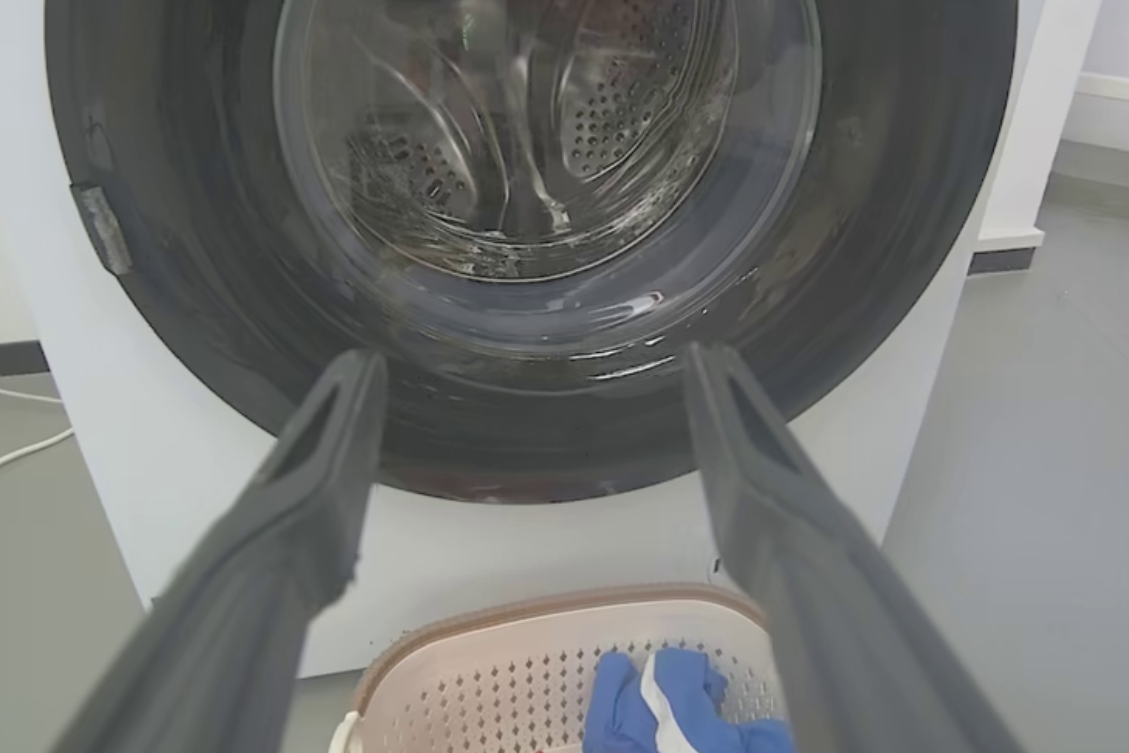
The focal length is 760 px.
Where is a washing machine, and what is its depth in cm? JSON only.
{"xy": [482, 78], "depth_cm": 44.4}
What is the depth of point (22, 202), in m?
0.39
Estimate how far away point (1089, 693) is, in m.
0.63
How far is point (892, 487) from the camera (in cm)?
64.0
